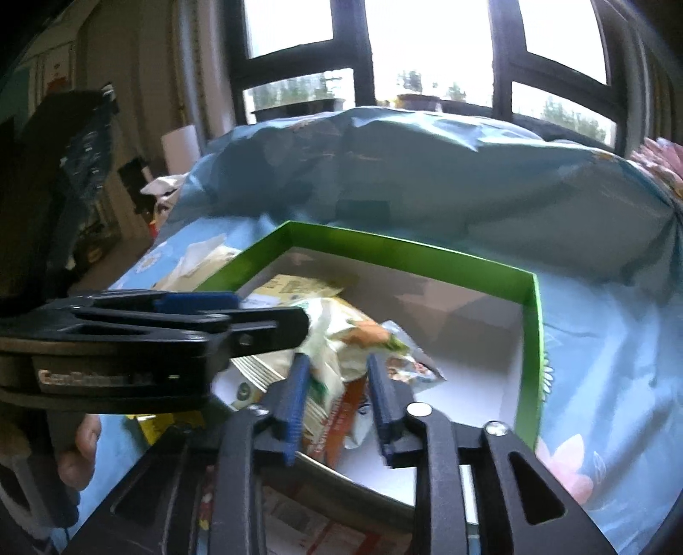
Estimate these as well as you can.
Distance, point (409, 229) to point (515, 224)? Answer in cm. 17
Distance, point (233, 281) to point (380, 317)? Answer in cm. 15
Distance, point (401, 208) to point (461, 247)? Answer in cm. 12
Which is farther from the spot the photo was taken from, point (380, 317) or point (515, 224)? point (515, 224)
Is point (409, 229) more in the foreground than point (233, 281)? Nope.
